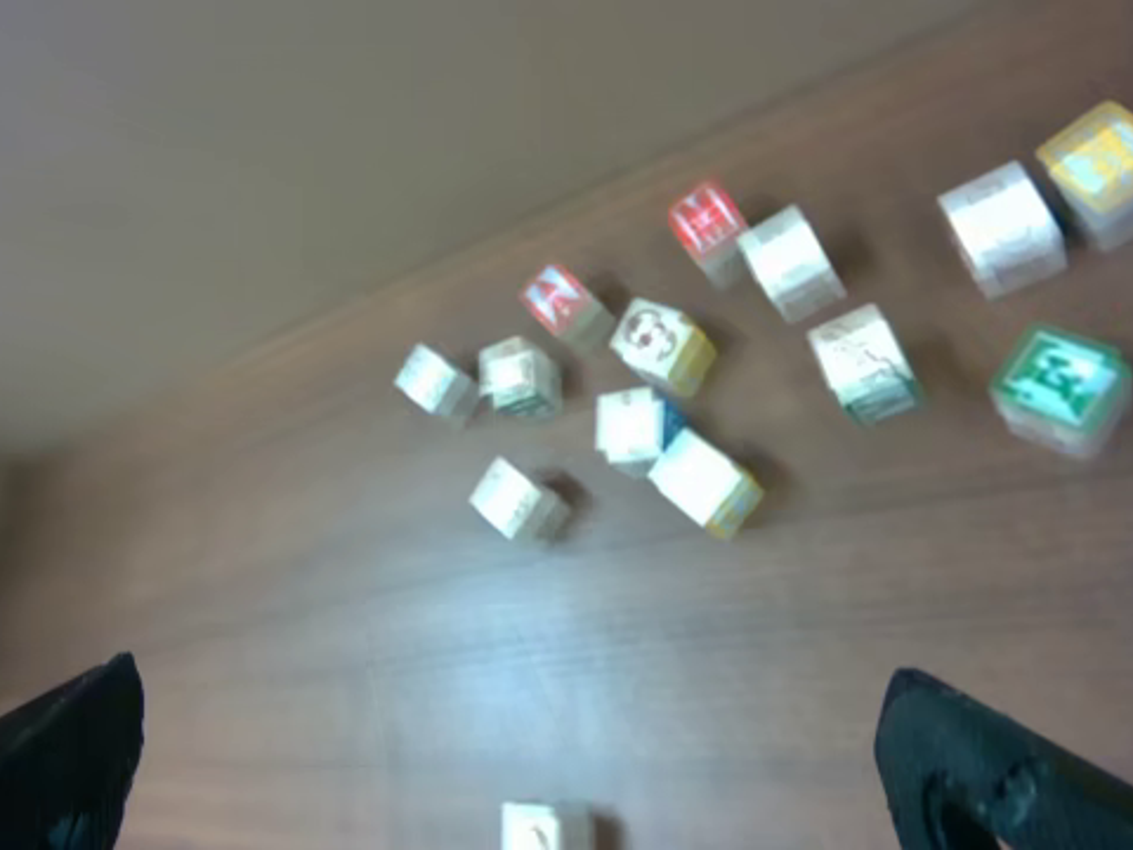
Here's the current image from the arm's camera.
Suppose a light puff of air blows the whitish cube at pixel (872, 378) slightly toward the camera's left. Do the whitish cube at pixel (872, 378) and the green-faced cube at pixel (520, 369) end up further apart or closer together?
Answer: closer together
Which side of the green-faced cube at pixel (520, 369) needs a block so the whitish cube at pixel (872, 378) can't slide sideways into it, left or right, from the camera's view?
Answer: right
